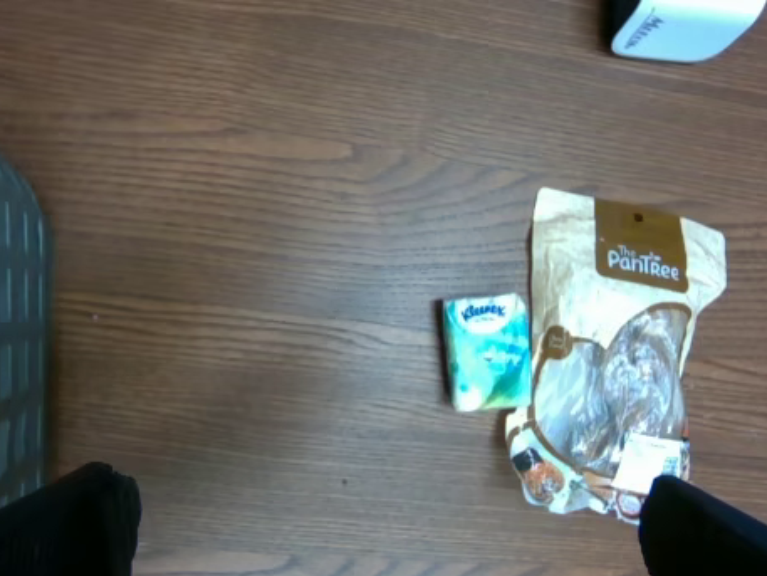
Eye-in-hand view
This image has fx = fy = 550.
How far left/right must the TCP travel to sit in line with the teal packet? Answer: right: 6.8 centimetres
What is the remaining forward travel for the fingers to reach the teal packet? Answer: 24.8 centimetres
